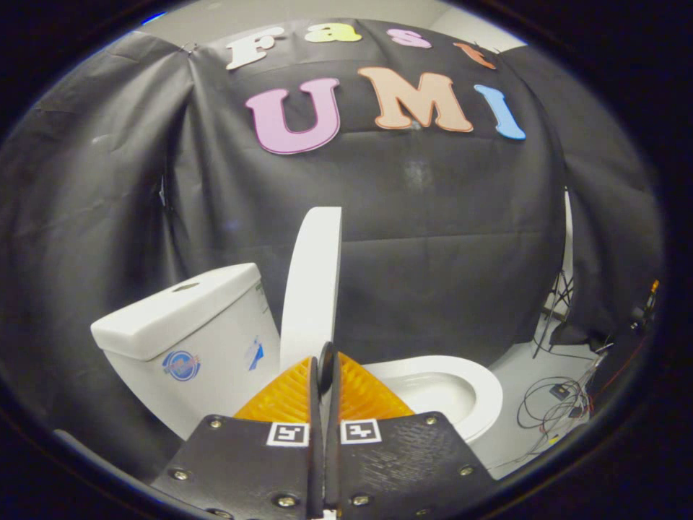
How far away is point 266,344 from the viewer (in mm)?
416

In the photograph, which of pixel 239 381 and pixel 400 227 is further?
pixel 400 227

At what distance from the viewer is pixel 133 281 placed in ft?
1.27

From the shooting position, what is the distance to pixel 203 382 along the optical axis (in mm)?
203

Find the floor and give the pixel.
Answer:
(528, 375)

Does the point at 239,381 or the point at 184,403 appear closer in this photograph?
the point at 184,403

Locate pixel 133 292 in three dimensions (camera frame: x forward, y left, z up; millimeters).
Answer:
(383, 495, -83)

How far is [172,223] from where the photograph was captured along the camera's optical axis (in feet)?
1.74

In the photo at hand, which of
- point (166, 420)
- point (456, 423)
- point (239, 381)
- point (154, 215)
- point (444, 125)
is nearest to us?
point (166, 420)

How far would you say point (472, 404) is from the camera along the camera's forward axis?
1.100 feet

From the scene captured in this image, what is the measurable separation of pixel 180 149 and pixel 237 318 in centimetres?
62.8

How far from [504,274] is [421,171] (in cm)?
47.6

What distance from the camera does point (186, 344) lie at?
198 millimetres

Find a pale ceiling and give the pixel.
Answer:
(289, 10)

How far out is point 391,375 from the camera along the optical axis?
1.364 feet

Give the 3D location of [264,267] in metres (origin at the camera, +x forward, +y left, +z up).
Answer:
(0.715, 0.258, -0.026)

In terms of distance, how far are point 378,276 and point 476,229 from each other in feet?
1.18

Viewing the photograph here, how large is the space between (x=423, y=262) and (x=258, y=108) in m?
0.79

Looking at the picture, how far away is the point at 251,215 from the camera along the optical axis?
68.3 centimetres
